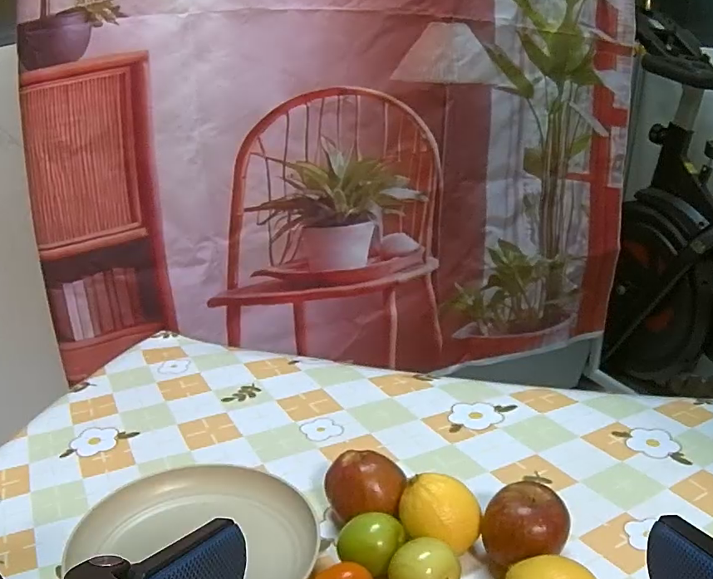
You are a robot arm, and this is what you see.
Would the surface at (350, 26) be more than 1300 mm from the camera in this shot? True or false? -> false
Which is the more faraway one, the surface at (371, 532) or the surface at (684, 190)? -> the surface at (684, 190)
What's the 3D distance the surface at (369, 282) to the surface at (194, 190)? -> 386 mm
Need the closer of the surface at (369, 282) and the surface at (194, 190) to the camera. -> the surface at (194, 190)
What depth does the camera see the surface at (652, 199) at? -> 1402 mm
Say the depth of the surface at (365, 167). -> 1125 mm
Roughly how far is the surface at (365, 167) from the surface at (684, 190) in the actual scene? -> 789 mm
